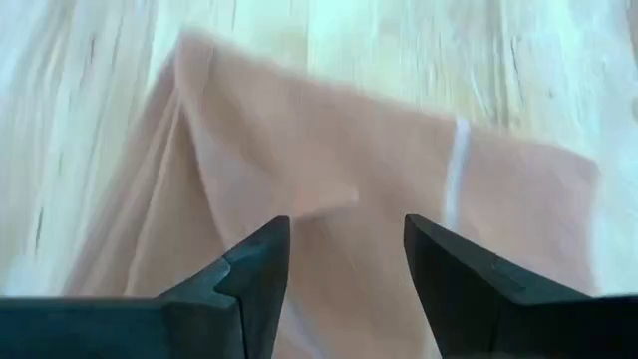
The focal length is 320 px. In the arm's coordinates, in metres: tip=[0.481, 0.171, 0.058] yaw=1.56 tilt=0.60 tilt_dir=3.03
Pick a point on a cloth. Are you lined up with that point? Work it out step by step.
Cloth: pixel (260, 144)
Going straight down, the gripper lands at: (330, 241)
Error right in the picture ≈ -0.038 m
Error up in the picture ≈ 0.052 m
Picture right, in the arm's axes = (cos(yaw), sin(yaw)) = (cos(1.56), sin(1.56)) = (0.011, 1.000)
Picture up, in the arm's axes = (-sin(yaw), cos(yaw)) = (-1.000, 0.011)
Move = error right · picture right + error up · picture up = -0.038 · (0.011, 1.000) + 0.052 · (-1.000, 0.011) = (-0.052, -0.037) m
New position = tip + move = (0.481, 0.171) + (-0.052, -0.037) = (0.429, 0.134) m
Distance to move = √((-0.052)² + (-0.037)²) = 0.064 m
Lined up (within 0.02 m)? 0.064 ≥ 0.02, so no
